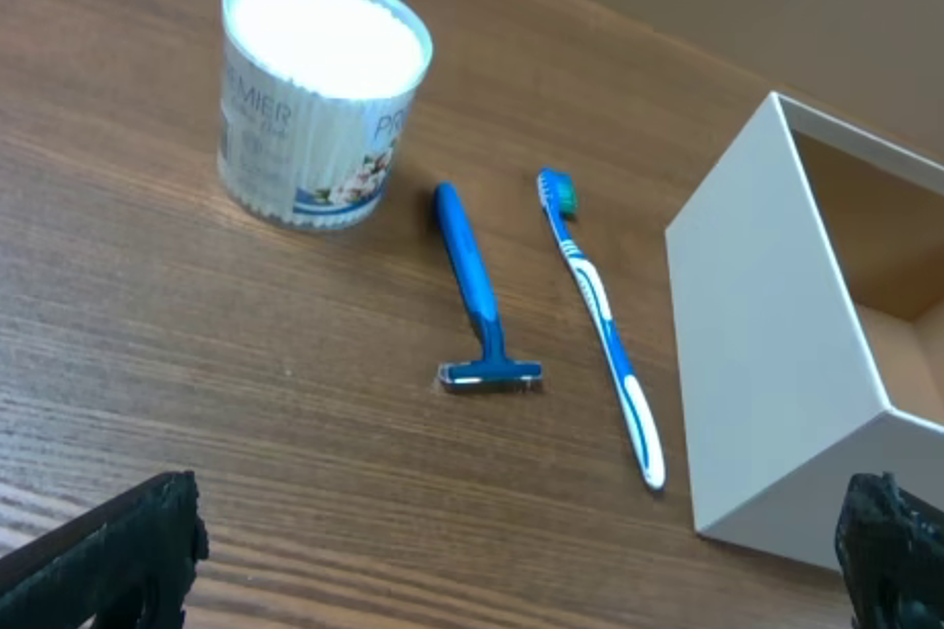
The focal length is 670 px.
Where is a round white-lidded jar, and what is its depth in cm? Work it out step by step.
Pixel: (328, 44)
Endpoints: (222, 93), (412, 100)
Size in pixels = √((412 − 222)² + (100 − 93)²) = 190 px
Physical size ≈ 7.1 cm
Depth = focal length × physical size ÷ size in pixels = 670 × 7.1 ÷ 190 = 25.0 cm
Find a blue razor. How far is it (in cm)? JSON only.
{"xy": [492, 373], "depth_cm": 26.8}
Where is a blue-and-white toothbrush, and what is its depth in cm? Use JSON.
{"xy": [551, 181], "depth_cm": 36.6}
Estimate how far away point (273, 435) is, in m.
0.23
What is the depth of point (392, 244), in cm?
30.4
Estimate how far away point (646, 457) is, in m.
0.27
